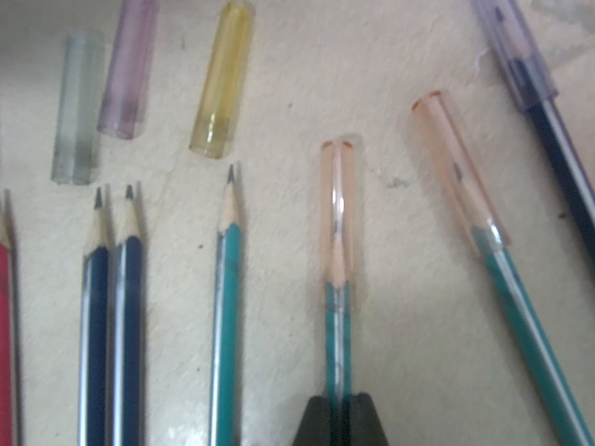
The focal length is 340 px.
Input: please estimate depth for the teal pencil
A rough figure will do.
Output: The depth is 10 cm.
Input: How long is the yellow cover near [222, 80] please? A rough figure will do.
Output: About 5 cm.
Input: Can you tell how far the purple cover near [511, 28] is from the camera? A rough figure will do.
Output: It's roughly 10 cm from the lens.
